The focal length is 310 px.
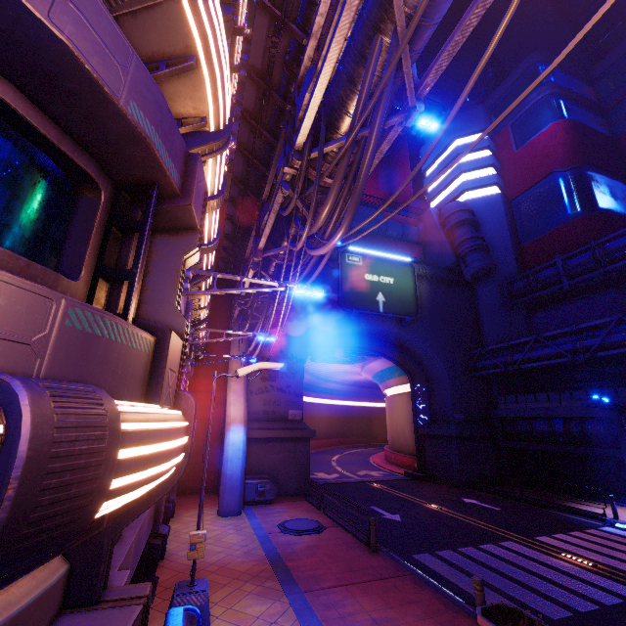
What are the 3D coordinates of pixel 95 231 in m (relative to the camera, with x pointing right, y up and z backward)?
(-2.07, 0.78, -2.97)

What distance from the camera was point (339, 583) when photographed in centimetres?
932

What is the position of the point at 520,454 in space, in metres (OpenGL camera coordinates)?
(16.57, -11.27, -24.95)

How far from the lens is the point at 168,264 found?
12.7ft

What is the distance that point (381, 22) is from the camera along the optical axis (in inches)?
209

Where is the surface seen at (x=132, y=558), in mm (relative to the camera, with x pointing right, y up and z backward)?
(-2590, -3531, -4492)

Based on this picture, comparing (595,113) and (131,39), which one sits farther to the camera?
(595,113)

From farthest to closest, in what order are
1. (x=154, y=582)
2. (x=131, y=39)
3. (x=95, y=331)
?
(x=154, y=582), (x=131, y=39), (x=95, y=331)

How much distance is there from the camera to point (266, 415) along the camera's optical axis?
21312mm

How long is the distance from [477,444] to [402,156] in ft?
126

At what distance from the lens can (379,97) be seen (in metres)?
5.55

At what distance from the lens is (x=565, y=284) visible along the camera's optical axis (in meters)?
24.5

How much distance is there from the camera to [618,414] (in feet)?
61.9

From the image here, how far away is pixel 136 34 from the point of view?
3.38 meters

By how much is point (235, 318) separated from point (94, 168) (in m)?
17.6

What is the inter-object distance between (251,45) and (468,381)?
28049 millimetres

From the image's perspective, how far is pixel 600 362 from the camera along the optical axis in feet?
66.4

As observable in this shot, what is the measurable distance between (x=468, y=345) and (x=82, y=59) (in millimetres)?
31692

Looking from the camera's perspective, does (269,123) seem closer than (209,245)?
No

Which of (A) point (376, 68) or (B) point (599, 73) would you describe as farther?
(B) point (599, 73)

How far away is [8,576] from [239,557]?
11280 millimetres

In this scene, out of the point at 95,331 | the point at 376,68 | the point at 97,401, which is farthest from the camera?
the point at 376,68

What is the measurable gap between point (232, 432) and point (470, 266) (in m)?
23.6
